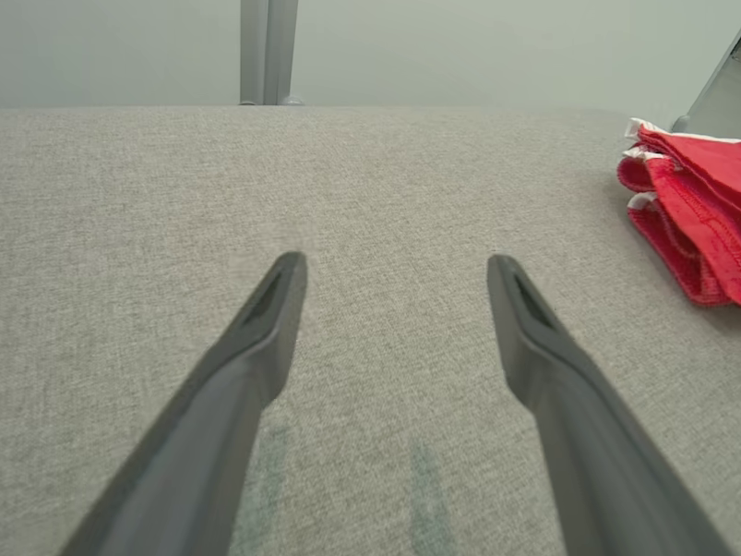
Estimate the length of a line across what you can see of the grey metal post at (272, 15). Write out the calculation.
Real size: about 7.1 cm
Edge pixels: (240, 14), (296, 16)
Size in the image = sqrt((296 - 240)^2 + (16 - 14)^2) = 56 px
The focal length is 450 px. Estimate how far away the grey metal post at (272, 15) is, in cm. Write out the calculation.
Depth = focal length * real size / size in the image = 450 * 7.1 / 56 = 57.1 cm
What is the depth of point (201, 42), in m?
0.550
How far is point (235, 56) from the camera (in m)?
0.579
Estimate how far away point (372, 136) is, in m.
0.322
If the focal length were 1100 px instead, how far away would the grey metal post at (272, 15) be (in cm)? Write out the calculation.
Depth = focal length * real size / size in the image = 1100 * 7.1 / 56 = 139.5 cm
